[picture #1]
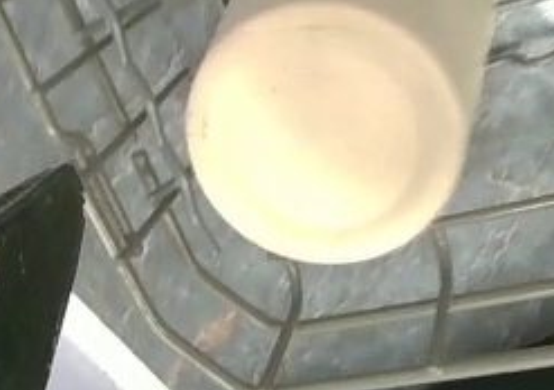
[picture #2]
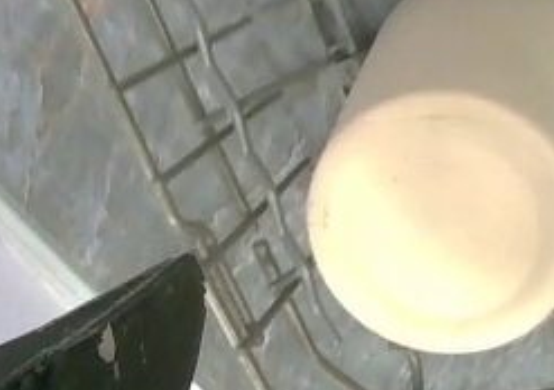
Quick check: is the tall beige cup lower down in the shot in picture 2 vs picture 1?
Yes.
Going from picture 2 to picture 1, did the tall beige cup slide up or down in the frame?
Up.
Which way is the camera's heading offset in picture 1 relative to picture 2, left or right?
Right.
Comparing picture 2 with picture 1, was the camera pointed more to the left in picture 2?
Yes.
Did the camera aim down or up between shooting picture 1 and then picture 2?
Up.
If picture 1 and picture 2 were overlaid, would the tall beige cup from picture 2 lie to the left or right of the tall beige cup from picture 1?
Right.
